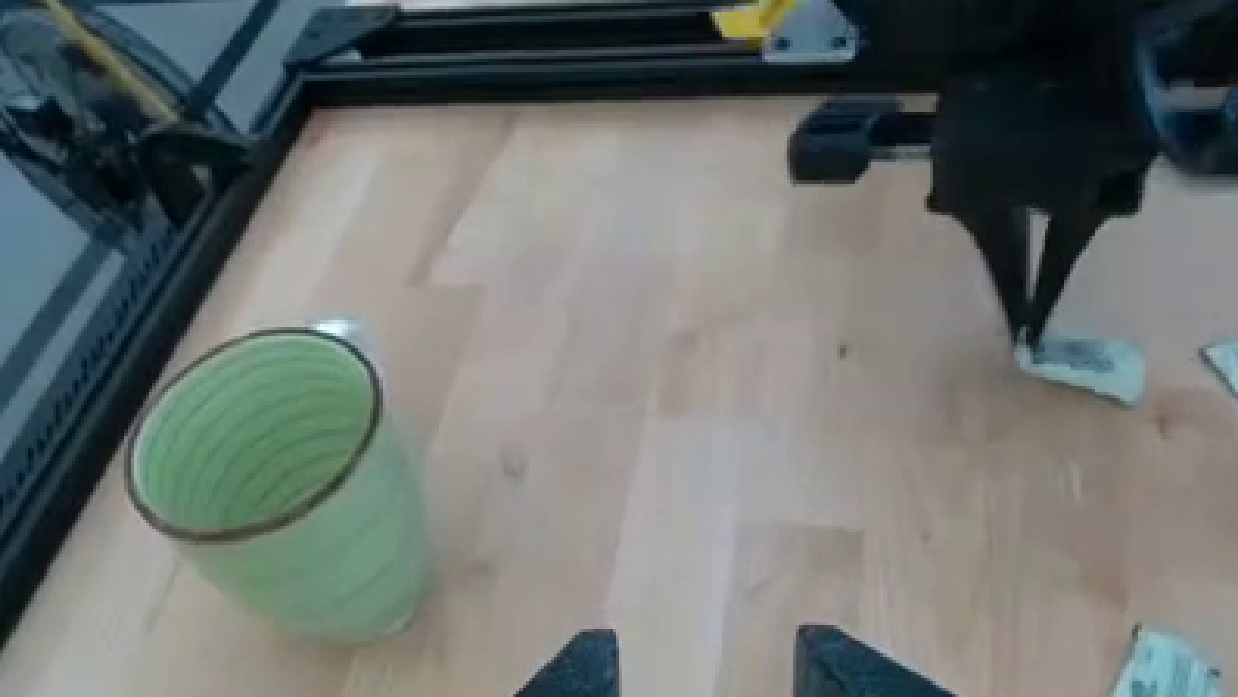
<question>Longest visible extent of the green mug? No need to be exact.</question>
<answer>I make the green mug about 114 mm.</answer>
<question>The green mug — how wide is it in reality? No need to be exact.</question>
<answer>Best guess: 77 mm.</answer>
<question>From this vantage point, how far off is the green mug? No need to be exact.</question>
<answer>Estimated at 361 mm.</answer>
